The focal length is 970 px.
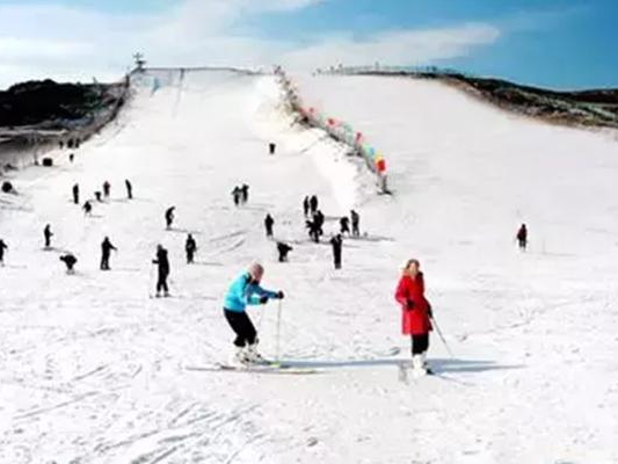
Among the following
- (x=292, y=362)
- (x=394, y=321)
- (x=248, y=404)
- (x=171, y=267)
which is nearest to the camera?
(x=248, y=404)

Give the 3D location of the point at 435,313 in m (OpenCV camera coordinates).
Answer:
(2.44, 1.58, 18.68)

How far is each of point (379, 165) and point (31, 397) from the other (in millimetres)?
34198

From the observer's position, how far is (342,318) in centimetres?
1850

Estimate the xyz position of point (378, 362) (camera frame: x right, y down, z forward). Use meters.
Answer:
(0.98, 1.84, 13.69)

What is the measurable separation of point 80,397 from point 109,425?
4.64ft

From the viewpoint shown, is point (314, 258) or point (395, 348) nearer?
point (395, 348)

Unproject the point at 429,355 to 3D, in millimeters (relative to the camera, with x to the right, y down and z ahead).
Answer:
(1761, 1804, 14155)

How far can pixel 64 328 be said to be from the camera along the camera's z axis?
17.1m

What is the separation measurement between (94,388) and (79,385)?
0.84 feet

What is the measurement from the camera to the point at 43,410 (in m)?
11.0

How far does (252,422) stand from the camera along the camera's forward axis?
10.4 metres

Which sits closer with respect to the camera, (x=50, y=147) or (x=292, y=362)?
(x=292, y=362)

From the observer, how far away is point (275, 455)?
9293 mm

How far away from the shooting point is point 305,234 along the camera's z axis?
36721 mm

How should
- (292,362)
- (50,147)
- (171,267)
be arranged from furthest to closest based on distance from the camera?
(50,147) > (171,267) > (292,362)

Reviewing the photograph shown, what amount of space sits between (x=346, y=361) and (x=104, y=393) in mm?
3694

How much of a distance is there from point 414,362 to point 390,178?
3361cm

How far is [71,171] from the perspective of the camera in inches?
2200

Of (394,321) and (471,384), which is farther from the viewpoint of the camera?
(394,321)

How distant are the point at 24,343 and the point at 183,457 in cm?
711

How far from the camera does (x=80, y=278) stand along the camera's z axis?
26542mm

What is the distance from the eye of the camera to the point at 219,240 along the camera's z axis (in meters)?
35.8
